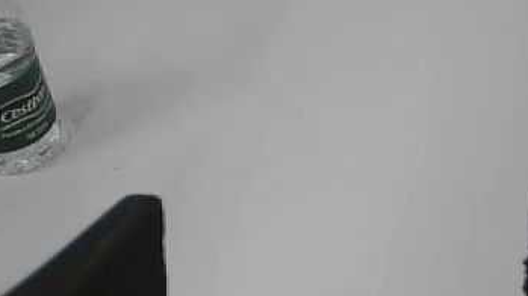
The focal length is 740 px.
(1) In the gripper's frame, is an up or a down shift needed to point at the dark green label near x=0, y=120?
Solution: down
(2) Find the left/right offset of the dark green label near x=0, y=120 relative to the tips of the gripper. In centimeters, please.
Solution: 20.6 cm to the left
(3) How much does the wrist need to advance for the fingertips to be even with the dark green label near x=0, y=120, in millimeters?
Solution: 309 mm
